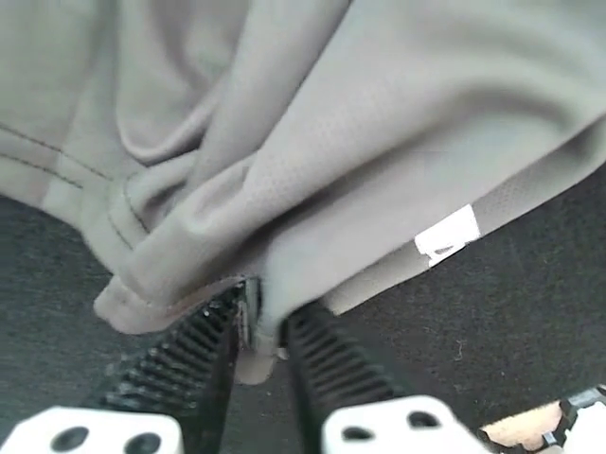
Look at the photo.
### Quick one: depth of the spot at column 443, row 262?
14.5 centimetres

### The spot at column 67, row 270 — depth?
15.0 centimetres

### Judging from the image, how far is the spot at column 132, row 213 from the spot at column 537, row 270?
13.6 centimetres

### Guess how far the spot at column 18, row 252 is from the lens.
14.7 centimetres

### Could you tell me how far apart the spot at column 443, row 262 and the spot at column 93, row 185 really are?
11.9 centimetres

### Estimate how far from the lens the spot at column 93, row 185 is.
14.3 centimetres

